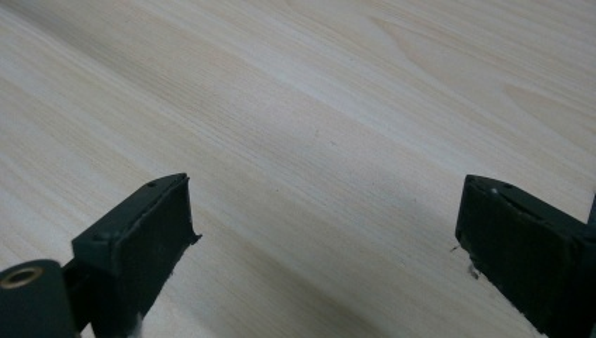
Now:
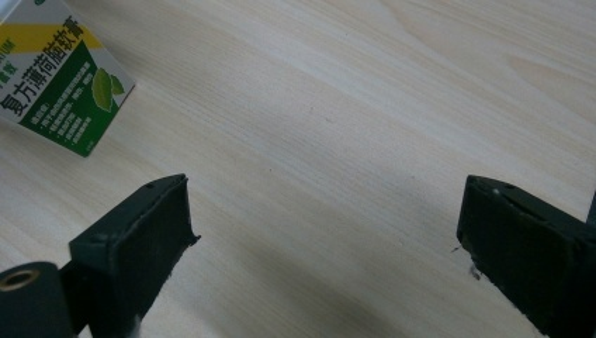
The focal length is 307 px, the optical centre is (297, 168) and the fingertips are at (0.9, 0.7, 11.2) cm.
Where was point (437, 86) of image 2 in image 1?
[438, 112]
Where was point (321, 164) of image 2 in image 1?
[326, 185]
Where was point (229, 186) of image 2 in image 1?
[237, 206]
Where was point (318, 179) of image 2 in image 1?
[323, 200]
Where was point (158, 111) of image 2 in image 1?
[169, 132]
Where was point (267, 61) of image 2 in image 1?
[276, 84]
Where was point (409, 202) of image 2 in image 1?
[411, 223]
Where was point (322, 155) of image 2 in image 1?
[327, 177]
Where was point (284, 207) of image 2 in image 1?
[291, 227]
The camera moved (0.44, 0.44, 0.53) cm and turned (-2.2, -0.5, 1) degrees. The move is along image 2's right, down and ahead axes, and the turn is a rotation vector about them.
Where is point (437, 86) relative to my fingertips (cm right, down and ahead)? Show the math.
Same point in image 1: (438, 112)
Lens distortion: small
With the camera's turn undone = (438, 112) rotated by (2.2, 0.5, -1) degrees = (441, 97)
Disparity in y = 97 - 86 = 11 px
Pixels from centre = 97 - 168 = -71 px
Depth = (focal length * move down - pixels from centre * move ahead) / disparity = (307 * 0.44 - (-71) * 0.53) / 11 = (135.08 - (-37.63)) / 11 = 172.71 / 11 = 15.7 cm
Right of the camera = (x - centre x) * depth / focal length = (437 - 297) * 15.7 / 307 = 7.2 cm
Down from the camera = (y - centre y) * depth / focal length = (86 - 168) * 15.7 / 307 = -4.2 cm
Offset = (right, down, depth) - fingertips = (7.2, -4.2, 15.7) - (0.9, 0.7, 11.2) = (6.3, -4.9, 4.5) cm
Between the fingers? no
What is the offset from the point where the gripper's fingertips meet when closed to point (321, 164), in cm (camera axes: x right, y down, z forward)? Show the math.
Same point in image 1: (326, 185)
Lens distortion: small
With the camera's turn undone = (326, 185) rotated by (2.2, 0.5, -1) degrees = (329, 173)
Disparity in y = 173 - 164 = 9 px, too small to triangulate
Estimated depth: about 14.4 cm
Right of the camera = (x - centre x) * depth / focal length = (321 - 297) * 14.4 / 307 = 1.1 cm
Down from the camera = (y - centre y) * depth / focal length = (164 - 168) * 14.4 / 307 = -0.2 cm
Offset = (right, down, depth) - fingertips = (1.1, -0.2, 14.4) - (0.9, 0.7, 11.2) = (0.2, -0.9, 3.2) cm
Between the fingers? no
